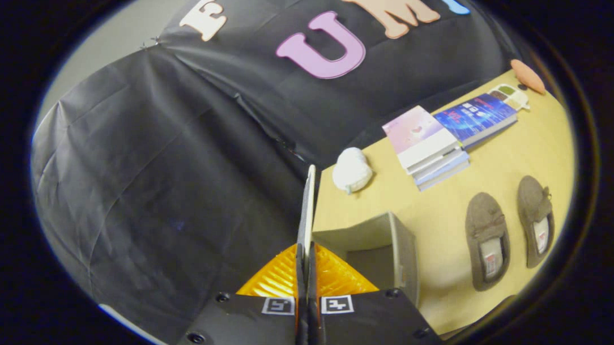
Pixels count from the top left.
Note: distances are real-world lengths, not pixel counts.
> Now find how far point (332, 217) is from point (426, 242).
33.8 cm
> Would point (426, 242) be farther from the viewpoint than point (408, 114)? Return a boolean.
false
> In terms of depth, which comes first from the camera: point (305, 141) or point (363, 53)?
point (363, 53)
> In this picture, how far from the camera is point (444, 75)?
51.6 cm
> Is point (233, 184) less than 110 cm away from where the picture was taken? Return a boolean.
true
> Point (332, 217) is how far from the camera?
60.5 cm
